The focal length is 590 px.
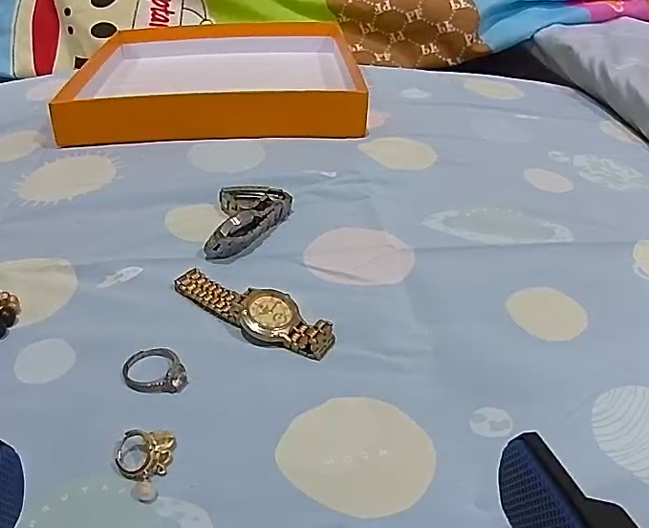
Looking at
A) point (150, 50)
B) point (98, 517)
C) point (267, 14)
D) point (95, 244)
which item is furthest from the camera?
point (267, 14)

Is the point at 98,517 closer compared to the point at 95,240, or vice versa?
the point at 98,517

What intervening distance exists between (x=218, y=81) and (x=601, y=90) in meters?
0.32

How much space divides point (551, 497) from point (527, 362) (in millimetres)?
124

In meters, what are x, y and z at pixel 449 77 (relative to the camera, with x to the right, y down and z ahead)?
(0.110, -0.160, 0.488)

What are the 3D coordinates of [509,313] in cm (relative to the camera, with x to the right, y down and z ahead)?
(7.6, 2.0, 23.3)

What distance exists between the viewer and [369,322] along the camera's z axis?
22.6 centimetres

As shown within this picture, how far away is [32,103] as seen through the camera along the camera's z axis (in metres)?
0.44

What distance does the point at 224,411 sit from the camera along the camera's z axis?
187 mm

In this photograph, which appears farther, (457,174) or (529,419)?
(457,174)

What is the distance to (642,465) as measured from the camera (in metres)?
0.17

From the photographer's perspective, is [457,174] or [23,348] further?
[457,174]

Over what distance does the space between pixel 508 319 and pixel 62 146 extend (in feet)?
0.97

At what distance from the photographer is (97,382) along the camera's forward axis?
0.20m

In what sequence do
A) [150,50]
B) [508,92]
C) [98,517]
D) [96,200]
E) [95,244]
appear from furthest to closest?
[150,50] → [508,92] → [96,200] → [95,244] → [98,517]

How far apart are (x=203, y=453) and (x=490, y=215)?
19.4 centimetres

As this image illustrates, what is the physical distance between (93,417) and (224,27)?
0.43 metres

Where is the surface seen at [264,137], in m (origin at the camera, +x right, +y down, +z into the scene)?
(-0.038, -0.081, 0.370)

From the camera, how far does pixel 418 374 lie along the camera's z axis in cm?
20.4

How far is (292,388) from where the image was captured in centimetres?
19.7

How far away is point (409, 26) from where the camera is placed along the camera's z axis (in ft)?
1.83

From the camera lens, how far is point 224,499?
0.16m

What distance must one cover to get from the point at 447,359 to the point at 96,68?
0.36 m
